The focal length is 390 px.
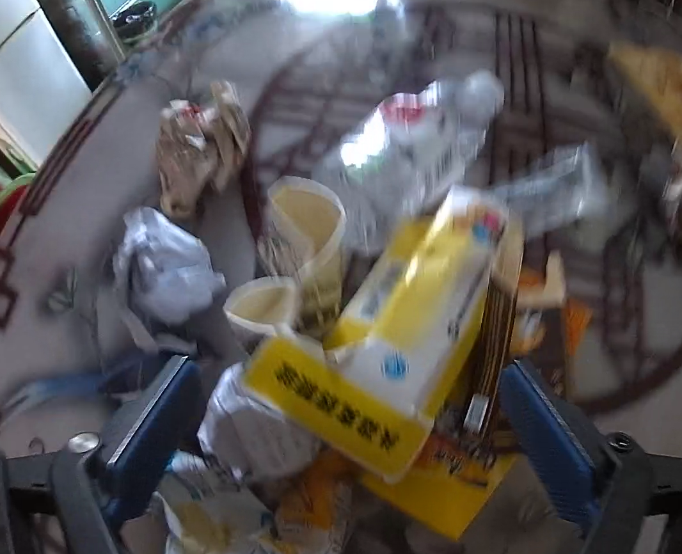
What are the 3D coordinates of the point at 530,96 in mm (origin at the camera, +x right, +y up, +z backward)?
(158, 147, -274)

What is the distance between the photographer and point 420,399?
12.0cm

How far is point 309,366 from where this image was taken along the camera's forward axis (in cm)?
12.0

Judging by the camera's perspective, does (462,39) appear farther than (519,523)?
Yes

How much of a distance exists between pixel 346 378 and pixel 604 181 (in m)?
0.246

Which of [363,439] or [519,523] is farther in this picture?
[519,523]

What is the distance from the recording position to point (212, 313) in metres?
0.227

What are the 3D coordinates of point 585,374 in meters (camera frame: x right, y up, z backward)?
(0.138, -0.058, -0.188)

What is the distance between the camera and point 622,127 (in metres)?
0.254

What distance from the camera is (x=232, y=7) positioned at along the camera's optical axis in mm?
383

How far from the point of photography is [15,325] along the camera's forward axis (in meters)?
0.239

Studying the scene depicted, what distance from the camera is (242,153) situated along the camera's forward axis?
25.1 centimetres

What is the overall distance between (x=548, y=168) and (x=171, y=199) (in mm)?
264

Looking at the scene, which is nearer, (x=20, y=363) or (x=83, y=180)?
(x=20, y=363)

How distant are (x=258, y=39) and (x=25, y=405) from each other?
0.395m

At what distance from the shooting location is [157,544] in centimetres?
17.1

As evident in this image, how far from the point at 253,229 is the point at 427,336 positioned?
0.502 feet

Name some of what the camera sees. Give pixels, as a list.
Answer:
- yellow-and-white crumpled carton [418,313]
- clear plastic bottle [418,141]
